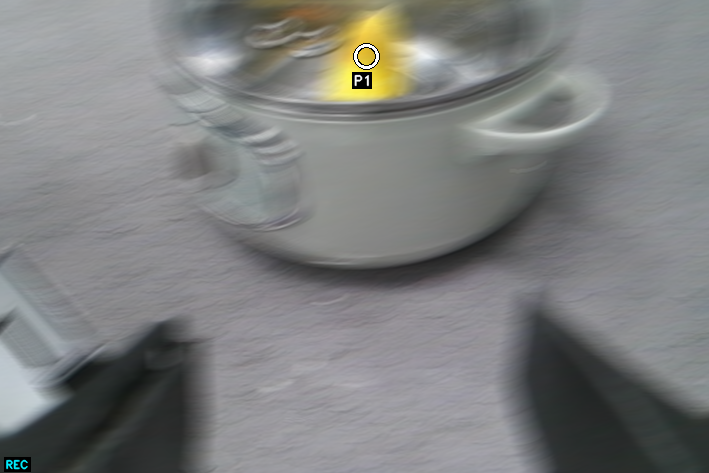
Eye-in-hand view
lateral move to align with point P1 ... right: 12 millimetres
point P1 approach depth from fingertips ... 315 millimetres
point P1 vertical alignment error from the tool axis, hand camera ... up: 12 millimetres
